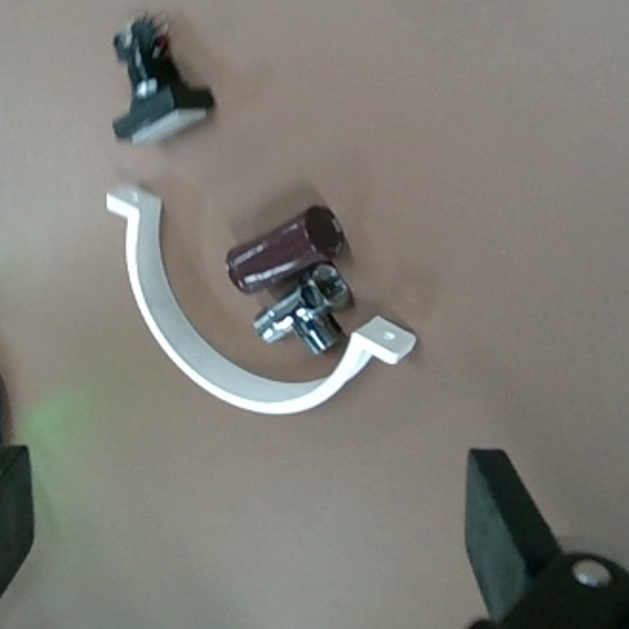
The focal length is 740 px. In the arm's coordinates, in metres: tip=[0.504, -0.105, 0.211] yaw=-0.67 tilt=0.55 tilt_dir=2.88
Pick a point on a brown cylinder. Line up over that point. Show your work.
Brown cylinder: pixel (286, 252)
Going straight down, the gripper lands at: (501, 220)
Gap right in the image ≈ -0.102 m
Gap up in the image ≈ -0.025 m
Image right, in the arm's axes = (cos(yaw), sin(yaw)) = (cos(-0.67), sin(-0.67)) = (0.784, -0.621)
Image up, in the arm's axes = (-sin(yaw), cos(yaw)) = (0.621, 0.784)
Move = gap right × image right + gap up × image up = -0.102 × (0.784, -0.621) + (-0.025) × (0.621, 0.784) = (-0.095, 0.044) m
Goal = tip + move = (0.504, -0.105) + (-0.095, 0.044) = (0.409, -0.061) m
Distance to move = √((-0.095)² + 0.044²) = 0.105 m
Lined up before the move (within 0.02 m)? 0.105 ≥ 0.02, so no
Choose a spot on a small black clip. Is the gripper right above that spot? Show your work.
Small black clip: pixel (157, 98)
Going straight down, the gripper lands at: (501, 220)
Gap right in the image ≈ -0.178 m
Gap up in the image ≈ 0.051 m
Image right, in the arm's axes = (cos(yaw), sin(yaw)) = (cos(-0.67), sin(-0.67)) = (0.784, -0.621)
Image up, in the arm's axes = (-sin(yaw), cos(yaw)) = (0.621, 0.784)
Move = gap right × image right + gap up × image up = -0.178 × (0.784, -0.621) + 0.051 × (0.621, 0.784) = (-0.108, 0.151) m
Goal = tip + move = (0.504, -0.105) + (-0.108, 0.151) = (0.396, 0.046) m
Distance to move = √((-0.108)² + 0.151²) = 0.186 m
Lined up (within 0.02 m)? 0.186 ≥ 0.02, so no
